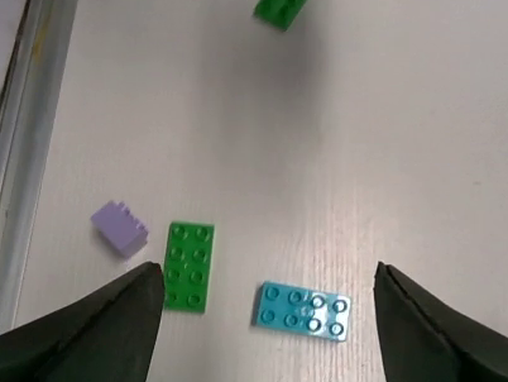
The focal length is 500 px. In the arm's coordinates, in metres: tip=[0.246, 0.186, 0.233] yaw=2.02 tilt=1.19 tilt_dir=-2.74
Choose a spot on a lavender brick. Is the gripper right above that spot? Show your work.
Lavender brick: pixel (120, 229)
Going straight down, the gripper lands at: (238, 331)
Gap right in the image ≈ -0.084 m
Gap up in the image ≈ 0.064 m
Image right, in the arm's axes = (cos(yaw), sin(yaw)) = (cos(2.02), sin(2.02)) = (-0.434, 0.901)
Image up, in the arm's axes = (-sin(yaw), cos(yaw)) = (-0.901, -0.434)
Move = gap right × image right + gap up × image up = -0.084 × (-0.434, 0.901) + 0.064 × (-0.901, -0.434) = (-0.021, -0.103) m
Target = tip + move = (0.246, 0.186) + (-0.021, -0.103) = (0.225, 0.083) m
Length of the move = √((-0.021)² + (-0.103)²) = 0.105 m
Lined up (within 0.02 m)? 0.105 ≥ 0.02, so no
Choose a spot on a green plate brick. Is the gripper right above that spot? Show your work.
Green plate brick: pixel (188, 257)
Going straight down, the gripper lands at: (238, 331)
Gap right in the image ≈ -0.038 m
Gap up in the image ≈ 0.052 m
Image right, in the arm's axes = (cos(yaw), sin(yaw)) = (cos(2.02), sin(2.02)) = (-0.434, 0.901)
Image up, in the arm's axes = (-sin(yaw), cos(yaw)) = (-0.901, -0.434)
Move = gap right × image right + gap up × image up = -0.038 × (-0.434, 0.901) + 0.052 × (-0.901, -0.434) = (-0.030, -0.057) m
Target = tip + move = (0.246, 0.186) + (-0.030, -0.057) = (0.216, 0.129) m
Length of the move = √((-0.030)² + (-0.057)²) = 0.064 m
Lined up (within 0.02 m)? 0.064 ≥ 0.02, so no
